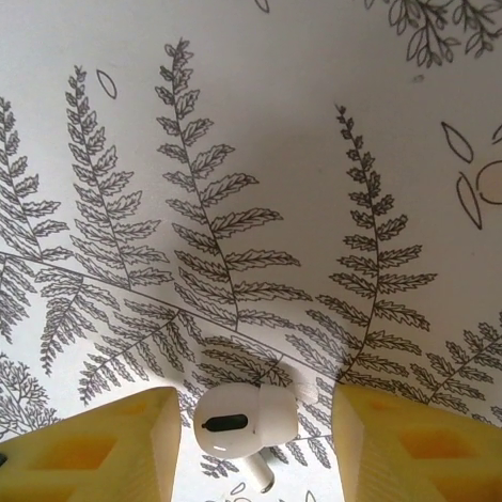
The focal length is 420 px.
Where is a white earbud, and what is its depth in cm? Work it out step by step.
Position in the image: (239, 417)
Edges: (198, 404), (280, 443)
Size in the image = sqrt((280 - 198)^2 + (443 - 404)^2) = 91 px
Physical size ≈ 2.0 cm
Distance = focal length * physical size / size in the image = 420 * 2.0 / 91 = 9.2 cm
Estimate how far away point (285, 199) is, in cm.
7.5
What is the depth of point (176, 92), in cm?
7.1
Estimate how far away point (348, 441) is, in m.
0.080
